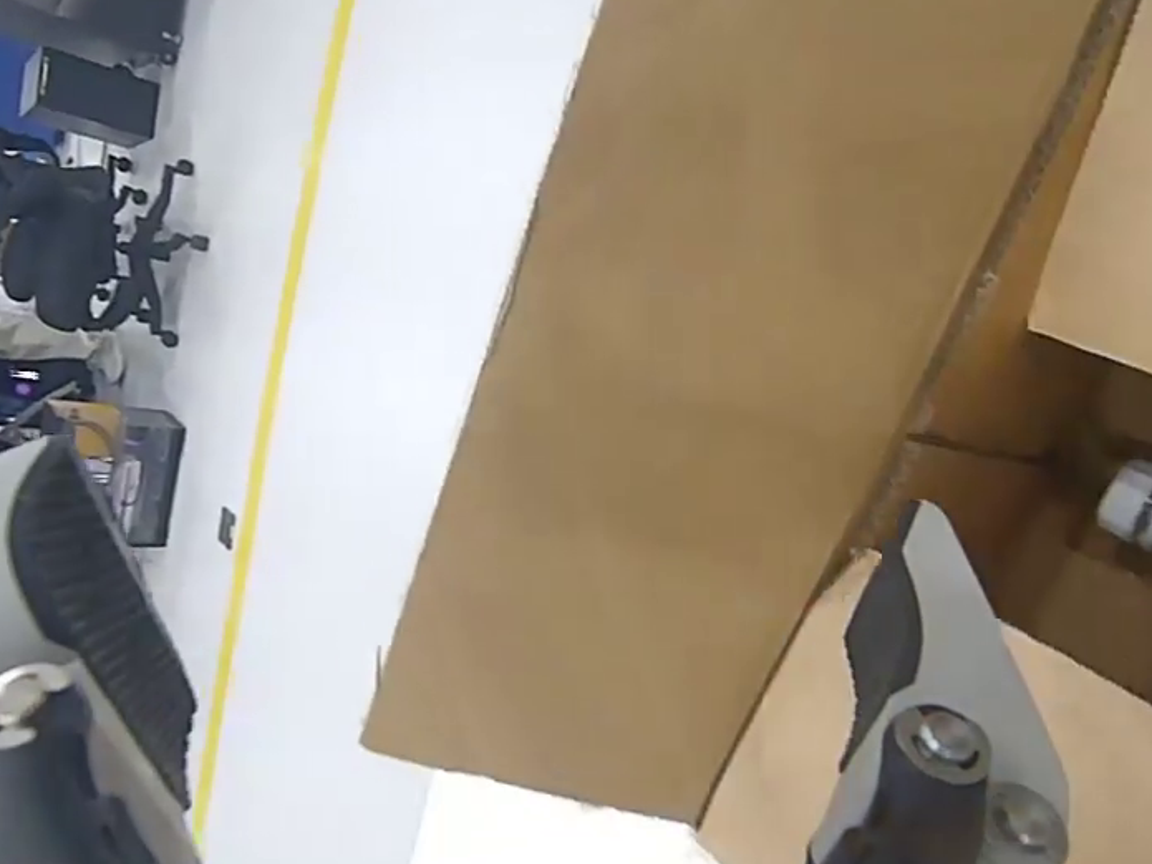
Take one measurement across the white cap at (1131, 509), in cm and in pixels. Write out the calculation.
Physical size: about 2.9 cm
Opposite edges: (1122, 539), (1146, 461)
Size in the image = sqrt((1146 - 1122)^2 + (539 - 461)^2) = 82 px
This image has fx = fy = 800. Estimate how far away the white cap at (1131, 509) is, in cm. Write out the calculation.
Depth = focal length * physical size / size in the image = 800 * 2.9 / 82 = 28.3 cm
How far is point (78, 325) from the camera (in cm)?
273.2
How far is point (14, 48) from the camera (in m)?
3.34
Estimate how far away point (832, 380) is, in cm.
22.9
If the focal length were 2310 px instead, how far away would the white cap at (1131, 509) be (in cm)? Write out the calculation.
Depth = focal length * physical size / size in the image = 2310 * 2.9 / 82 = 81.7 cm
